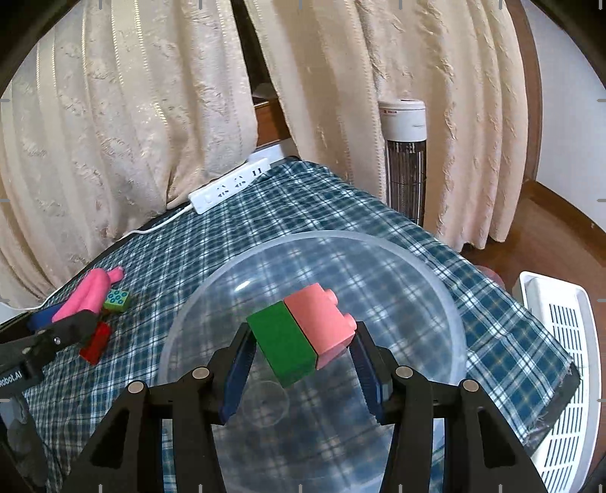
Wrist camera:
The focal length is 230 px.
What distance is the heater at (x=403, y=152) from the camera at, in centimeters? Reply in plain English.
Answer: The camera sees the heater at (x=403, y=152) at a depth of 47.7 centimeters.
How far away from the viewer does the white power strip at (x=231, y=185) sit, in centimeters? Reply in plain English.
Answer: Measured from the camera, the white power strip at (x=231, y=185) is 44.5 centimeters away.
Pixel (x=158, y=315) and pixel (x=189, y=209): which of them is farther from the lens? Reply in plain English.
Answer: In this photo, of pixel (x=158, y=315) and pixel (x=189, y=209), the more distant one is pixel (x=189, y=209).
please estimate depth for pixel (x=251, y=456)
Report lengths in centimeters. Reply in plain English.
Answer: From the viewpoint of this photo, pixel (x=251, y=456) is 11.8 centimeters away.
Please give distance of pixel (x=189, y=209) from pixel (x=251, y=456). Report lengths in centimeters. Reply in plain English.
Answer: Straight-line distance, pixel (x=189, y=209) to pixel (x=251, y=456): 44.0 centimeters.
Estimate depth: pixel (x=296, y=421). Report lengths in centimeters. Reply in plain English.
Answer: The distance between the lens and pixel (x=296, y=421) is 13.4 centimeters.
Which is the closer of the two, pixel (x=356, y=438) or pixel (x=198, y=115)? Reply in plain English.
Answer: The nearer to the camera, of pixel (x=356, y=438) and pixel (x=198, y=115), is pixel (x=356, y=438).
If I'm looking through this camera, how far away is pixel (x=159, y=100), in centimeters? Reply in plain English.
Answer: In camera coordinates, pixel (x=159, y=100) has a depth of 33.2 centimeters.
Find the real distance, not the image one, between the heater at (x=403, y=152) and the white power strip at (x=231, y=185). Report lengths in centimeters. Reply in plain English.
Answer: A string stretched from the heater at (x=403, y=152) to the white power strip at (x=231, y=185) would measure 40.5 centimeters.
